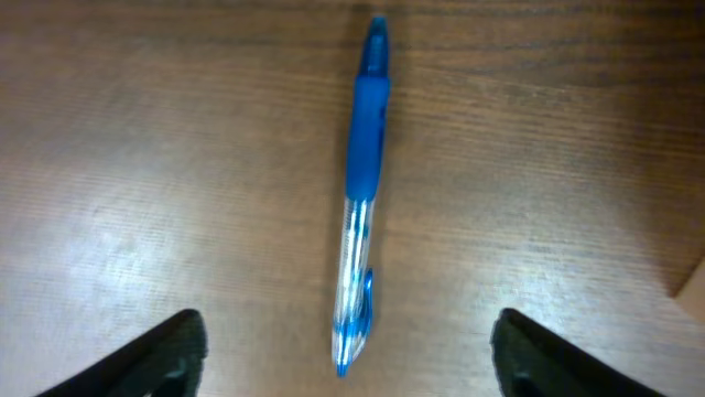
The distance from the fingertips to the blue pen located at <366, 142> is 5.7 cm.
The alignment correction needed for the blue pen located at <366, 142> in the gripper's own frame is 0.5 cm to the right and 3.7 cm up.
